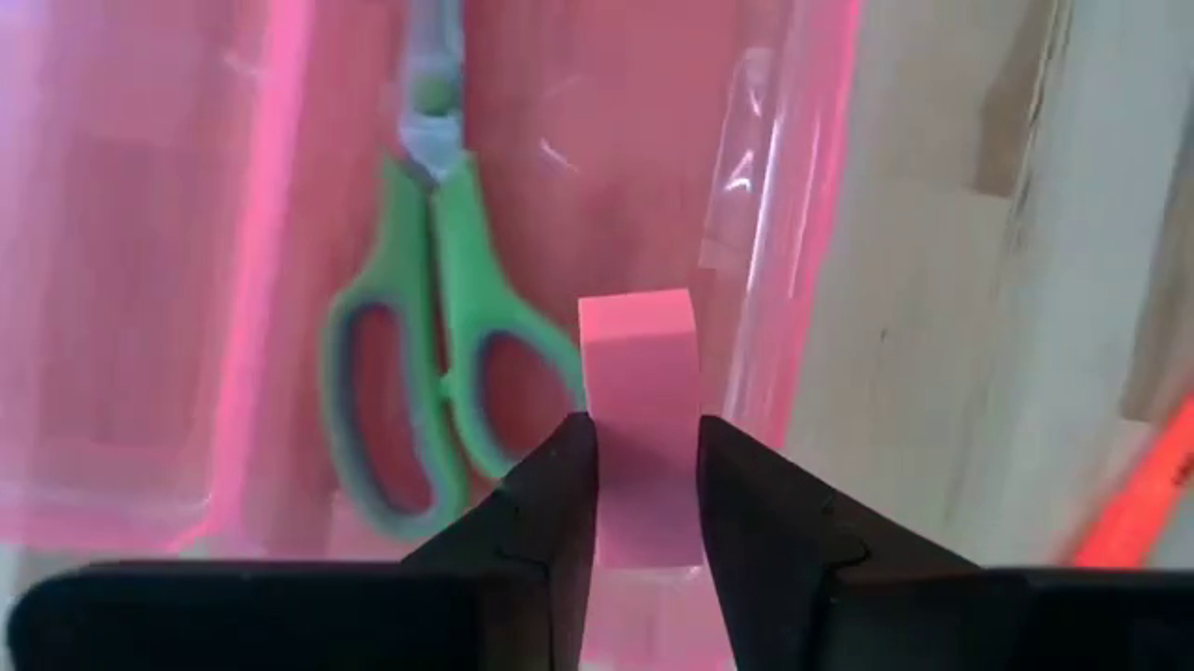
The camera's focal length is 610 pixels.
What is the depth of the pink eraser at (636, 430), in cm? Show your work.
Physical size ≈ 1.6 cm
Opposite edges: (598, 433), (697, 426)
Size in pixels = √((697 − 598)² + (433 − 426)²) = 99 px
Distance = focal length × physical size / size in pixels = 610 × 1.6 / 99 = 9.9 cm
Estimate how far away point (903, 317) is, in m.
0.163
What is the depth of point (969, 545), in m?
0.168
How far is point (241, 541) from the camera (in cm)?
16.8
